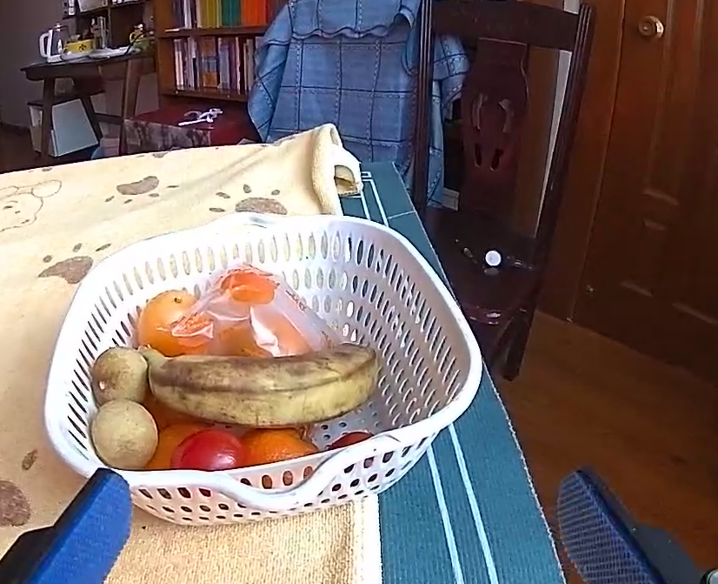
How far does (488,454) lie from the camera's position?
0.250m

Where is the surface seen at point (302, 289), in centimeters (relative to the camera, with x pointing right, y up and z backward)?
(-3.2, 0.2, -29.8)

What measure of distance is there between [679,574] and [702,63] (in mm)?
1447

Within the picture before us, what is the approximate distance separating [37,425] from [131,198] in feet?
0.954

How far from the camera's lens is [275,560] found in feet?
0.635

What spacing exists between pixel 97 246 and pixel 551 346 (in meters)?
1.345

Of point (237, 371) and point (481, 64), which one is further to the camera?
point (481, 64)

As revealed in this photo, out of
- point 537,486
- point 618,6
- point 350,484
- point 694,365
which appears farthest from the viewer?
point 694,365

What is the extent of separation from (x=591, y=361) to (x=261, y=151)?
1221 mm

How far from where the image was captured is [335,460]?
0.152 m

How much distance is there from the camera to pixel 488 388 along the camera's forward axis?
290mm

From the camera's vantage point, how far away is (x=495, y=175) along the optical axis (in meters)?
1.216

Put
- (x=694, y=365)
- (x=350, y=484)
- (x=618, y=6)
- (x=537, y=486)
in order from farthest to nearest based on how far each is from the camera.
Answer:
(x=694, y=365), (x=618, y=6), (x=537, y=486), (x=350, y=484)

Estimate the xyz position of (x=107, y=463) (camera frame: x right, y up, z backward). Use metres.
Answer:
(-0.095, -0.064, -0.180)

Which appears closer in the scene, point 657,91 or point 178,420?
point 178,420

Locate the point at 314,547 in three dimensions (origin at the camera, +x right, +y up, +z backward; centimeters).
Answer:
(-1.8, -10.4, -20.0)

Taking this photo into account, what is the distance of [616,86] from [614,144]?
0.537 ft

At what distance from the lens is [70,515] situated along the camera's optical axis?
81 millimetres

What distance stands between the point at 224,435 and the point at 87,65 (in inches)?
94.86

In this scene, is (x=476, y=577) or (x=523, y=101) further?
(x=523, y=101)

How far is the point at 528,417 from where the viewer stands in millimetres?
1241

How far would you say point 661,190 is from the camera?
1279 mm

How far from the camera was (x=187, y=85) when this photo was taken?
6.748ft
